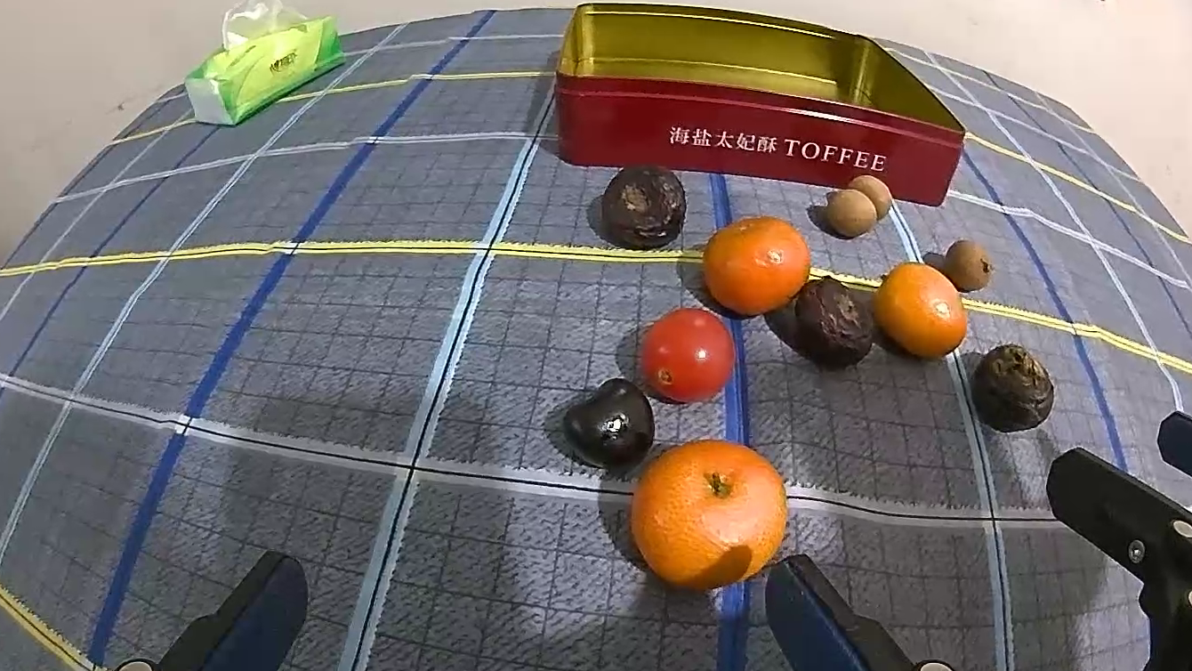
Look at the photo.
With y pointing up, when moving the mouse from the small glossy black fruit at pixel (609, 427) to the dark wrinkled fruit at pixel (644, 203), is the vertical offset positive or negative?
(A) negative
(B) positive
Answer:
B
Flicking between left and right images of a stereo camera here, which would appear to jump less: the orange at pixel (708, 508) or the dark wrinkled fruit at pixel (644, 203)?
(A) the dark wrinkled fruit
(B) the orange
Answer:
A
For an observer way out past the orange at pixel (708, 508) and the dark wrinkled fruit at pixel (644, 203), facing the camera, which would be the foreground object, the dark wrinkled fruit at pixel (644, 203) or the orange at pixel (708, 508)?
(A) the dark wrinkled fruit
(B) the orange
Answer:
A
